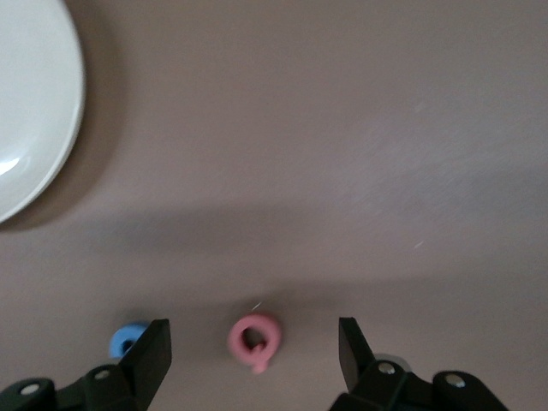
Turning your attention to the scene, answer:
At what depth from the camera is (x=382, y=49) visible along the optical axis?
0.723 feet

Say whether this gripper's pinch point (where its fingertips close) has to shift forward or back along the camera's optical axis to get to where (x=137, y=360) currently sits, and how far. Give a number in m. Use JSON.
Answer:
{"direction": "back", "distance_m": 0.048}

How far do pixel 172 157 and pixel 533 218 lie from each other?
0.803 feet

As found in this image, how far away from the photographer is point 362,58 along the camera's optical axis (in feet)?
0.726

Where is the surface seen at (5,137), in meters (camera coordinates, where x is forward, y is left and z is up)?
(0.230, 0.190, 0.049)

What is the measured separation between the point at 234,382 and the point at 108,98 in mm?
217

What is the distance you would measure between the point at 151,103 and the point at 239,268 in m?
0.130

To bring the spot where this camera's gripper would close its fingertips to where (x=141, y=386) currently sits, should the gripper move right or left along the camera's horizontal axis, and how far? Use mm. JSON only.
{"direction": "left", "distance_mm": 38}

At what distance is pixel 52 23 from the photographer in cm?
21.5

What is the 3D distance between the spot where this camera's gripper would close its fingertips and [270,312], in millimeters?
64

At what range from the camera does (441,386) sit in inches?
3.82

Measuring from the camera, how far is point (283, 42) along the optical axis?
0.224m

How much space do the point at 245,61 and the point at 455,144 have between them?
15.2cm

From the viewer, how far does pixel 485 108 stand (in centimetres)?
21.7

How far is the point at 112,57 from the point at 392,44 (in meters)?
0.194

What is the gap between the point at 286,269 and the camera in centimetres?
22.6

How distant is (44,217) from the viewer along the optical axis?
23.5 centimetres

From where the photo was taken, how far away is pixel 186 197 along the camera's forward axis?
0.229 metres

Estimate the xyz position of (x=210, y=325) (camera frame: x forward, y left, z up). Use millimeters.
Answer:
(229, 46, -83)

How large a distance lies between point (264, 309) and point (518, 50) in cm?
24.1

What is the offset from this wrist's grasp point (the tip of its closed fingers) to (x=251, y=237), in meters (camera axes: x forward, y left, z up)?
(0.063, 0.006, 0.039)

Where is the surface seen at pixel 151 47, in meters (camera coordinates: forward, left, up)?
(0.230, 0.087, 0.112)
